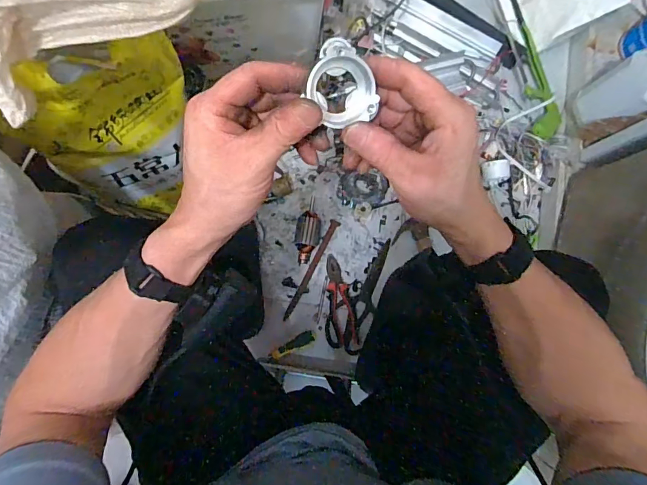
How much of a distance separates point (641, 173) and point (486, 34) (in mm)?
485

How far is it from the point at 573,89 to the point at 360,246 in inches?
24.11

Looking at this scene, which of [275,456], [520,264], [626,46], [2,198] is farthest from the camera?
[626,46]

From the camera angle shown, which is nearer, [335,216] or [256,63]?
[256,63]

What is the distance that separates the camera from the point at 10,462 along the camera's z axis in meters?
0.289

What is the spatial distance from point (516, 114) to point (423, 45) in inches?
10.64

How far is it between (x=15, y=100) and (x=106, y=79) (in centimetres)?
17.3

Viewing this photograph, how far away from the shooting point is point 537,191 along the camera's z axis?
92.0 cm

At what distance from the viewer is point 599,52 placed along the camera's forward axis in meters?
0.904

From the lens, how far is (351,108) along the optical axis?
0.903 ft

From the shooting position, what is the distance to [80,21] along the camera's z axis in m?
0.338

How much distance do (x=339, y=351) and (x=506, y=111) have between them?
0.678m

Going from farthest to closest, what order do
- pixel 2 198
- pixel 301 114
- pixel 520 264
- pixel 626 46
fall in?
1. pixel 626 46
2. pixel 2 198
3. pixel 520 264
4. pixel 301 114

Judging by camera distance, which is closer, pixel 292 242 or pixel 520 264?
pixel 520 264

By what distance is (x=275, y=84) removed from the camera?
0.862 ft

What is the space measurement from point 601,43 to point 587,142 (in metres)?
0.233

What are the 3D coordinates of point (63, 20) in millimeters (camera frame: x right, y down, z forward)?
(-215, -183, 336)

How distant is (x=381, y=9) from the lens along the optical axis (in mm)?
972

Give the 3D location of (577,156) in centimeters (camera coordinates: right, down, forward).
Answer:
(55.2, -18.6, 88.1)

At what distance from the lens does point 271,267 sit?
909 mm

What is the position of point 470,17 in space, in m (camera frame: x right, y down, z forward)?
(0.345, -0.528, 0.953)

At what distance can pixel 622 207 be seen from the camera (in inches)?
27.04

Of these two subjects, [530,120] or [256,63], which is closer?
[256,63]
